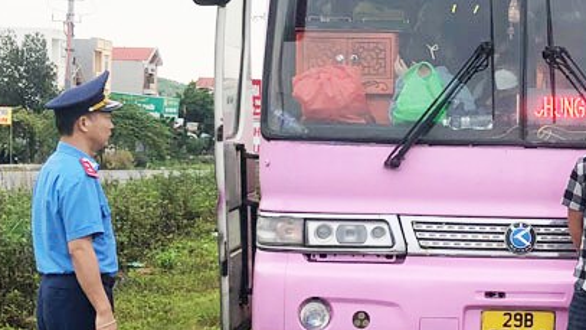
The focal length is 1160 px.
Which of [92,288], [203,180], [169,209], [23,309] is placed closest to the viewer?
[92,288]

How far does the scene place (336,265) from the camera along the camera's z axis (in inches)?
207

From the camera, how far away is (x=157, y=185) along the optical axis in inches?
832

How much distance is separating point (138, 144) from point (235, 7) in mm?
48900

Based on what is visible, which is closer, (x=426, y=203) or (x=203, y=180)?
(x=426, y=203)

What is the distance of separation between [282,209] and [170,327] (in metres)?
4.79

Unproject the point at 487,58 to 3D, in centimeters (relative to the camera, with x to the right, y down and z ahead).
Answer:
(90, -50, 532)

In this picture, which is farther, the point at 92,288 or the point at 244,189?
the point at 244,189

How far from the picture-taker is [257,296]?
5.34 meters

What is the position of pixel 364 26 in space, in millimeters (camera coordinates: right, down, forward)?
(341, -655, 5469)

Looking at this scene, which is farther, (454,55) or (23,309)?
(23,309)

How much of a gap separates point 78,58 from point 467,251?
201 feet

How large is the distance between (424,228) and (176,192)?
1610 centimetres

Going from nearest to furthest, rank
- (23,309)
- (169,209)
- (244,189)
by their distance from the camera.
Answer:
(244,189) < (23,309) < (169,209)

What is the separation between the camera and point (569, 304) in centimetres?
509

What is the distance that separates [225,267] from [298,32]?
129 cm

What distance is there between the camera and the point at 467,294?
5.09 m

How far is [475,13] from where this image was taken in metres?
5.39

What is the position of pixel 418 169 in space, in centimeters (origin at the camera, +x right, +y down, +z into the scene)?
(57, 2, 521)

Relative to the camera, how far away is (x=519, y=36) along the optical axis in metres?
5.34

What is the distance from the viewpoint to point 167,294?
12.0 m

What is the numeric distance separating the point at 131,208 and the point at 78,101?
41.1 ft

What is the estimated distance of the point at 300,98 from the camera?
17.8ft
